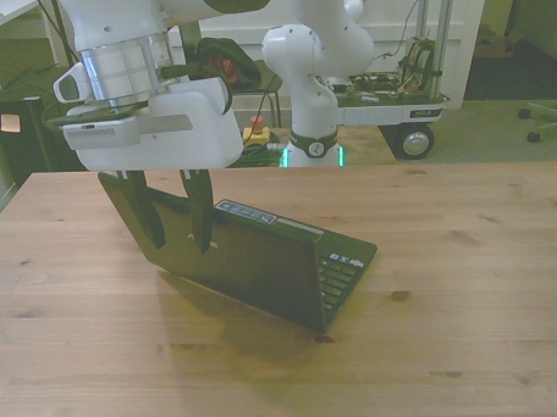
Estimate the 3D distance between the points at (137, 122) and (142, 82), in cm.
5.0
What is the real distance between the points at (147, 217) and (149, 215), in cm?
0.5
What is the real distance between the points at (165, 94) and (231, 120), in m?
0.063
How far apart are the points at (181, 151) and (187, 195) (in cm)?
5.1
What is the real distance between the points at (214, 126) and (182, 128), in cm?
3.5
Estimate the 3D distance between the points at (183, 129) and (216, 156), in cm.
4.0
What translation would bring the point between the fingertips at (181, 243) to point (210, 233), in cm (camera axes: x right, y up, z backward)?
3.4, 1.3, 2.9
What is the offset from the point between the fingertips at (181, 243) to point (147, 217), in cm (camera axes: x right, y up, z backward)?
-3.8, 2.8, -0.3
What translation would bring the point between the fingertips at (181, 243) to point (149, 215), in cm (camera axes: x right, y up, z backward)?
-3.6, 3.1, -0.6
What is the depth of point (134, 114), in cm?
45.2
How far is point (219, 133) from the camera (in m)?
0.413
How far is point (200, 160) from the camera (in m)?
0.434
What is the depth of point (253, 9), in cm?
44.7
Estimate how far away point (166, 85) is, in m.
0.434
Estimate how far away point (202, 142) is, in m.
0.425
